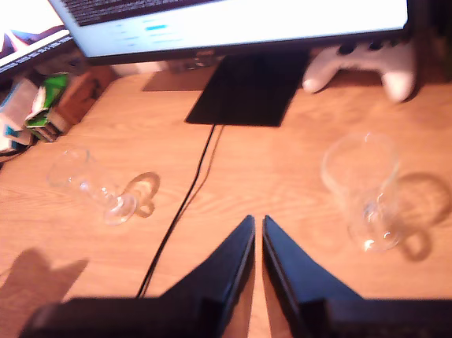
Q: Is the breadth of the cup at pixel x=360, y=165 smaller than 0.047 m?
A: no
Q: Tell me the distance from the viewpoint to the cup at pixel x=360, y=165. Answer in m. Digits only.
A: 0.439
